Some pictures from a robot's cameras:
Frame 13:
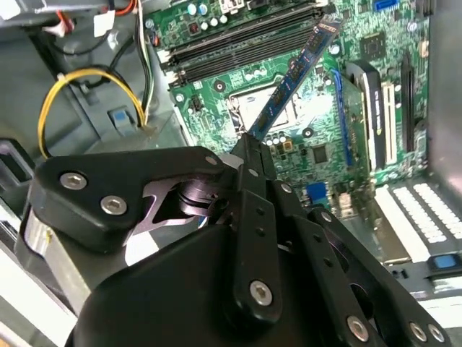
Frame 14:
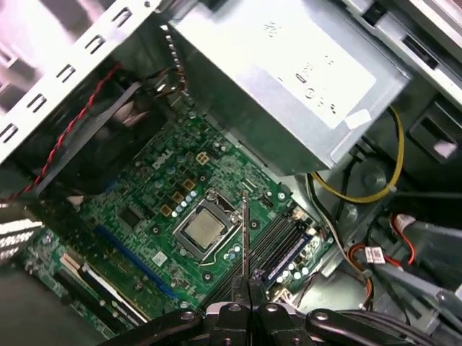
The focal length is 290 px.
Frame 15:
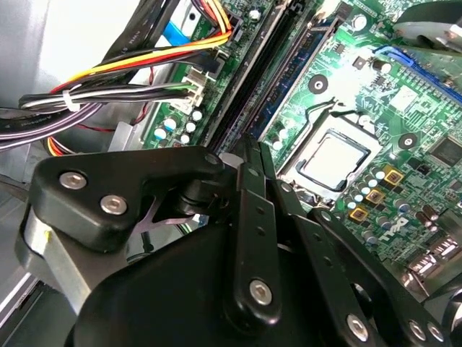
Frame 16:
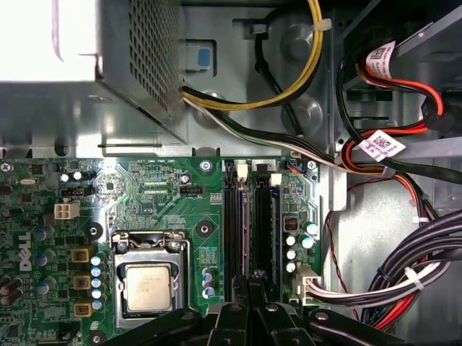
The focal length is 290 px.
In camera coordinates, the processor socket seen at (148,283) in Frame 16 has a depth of 7.5in.
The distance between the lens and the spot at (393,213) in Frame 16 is 8.7in.
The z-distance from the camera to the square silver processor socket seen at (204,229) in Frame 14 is 12.0in.
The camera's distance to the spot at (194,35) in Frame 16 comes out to 8.0in.
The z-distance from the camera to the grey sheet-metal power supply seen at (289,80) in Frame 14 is 6.9in.
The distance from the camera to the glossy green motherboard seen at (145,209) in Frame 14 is 12.1in.
